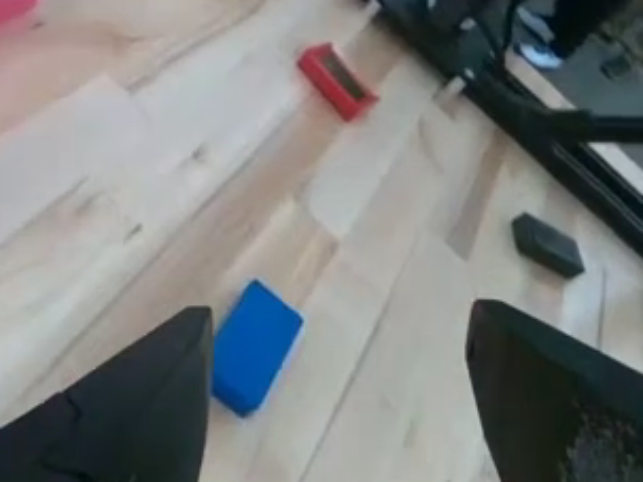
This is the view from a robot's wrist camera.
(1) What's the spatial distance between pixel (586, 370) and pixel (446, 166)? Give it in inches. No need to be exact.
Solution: 20
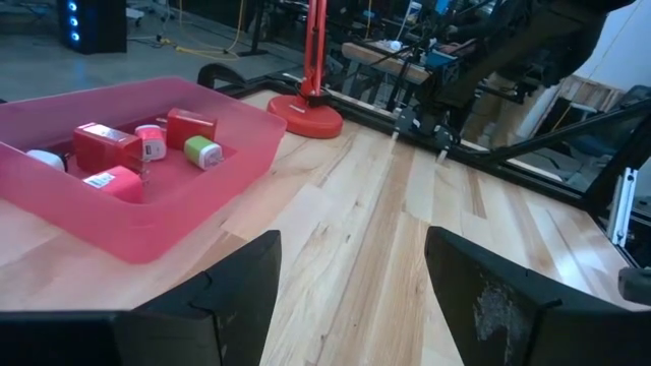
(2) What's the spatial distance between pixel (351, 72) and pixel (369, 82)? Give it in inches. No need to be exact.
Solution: 16
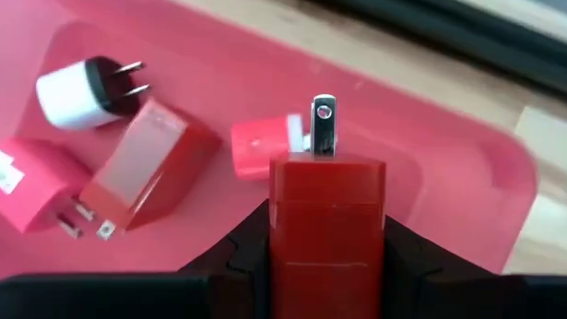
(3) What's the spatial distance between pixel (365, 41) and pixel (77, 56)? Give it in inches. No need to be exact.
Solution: 7
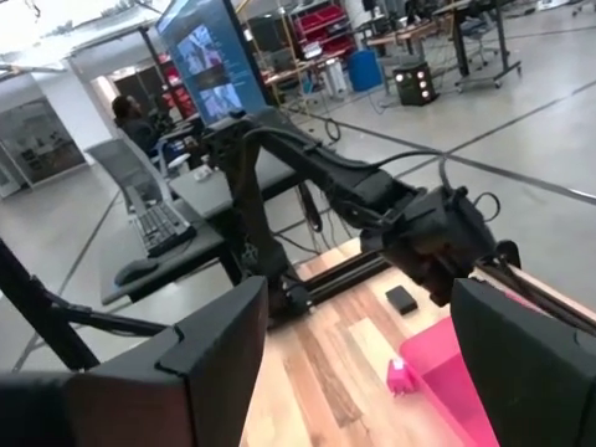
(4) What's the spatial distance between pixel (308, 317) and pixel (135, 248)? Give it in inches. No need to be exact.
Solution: 29
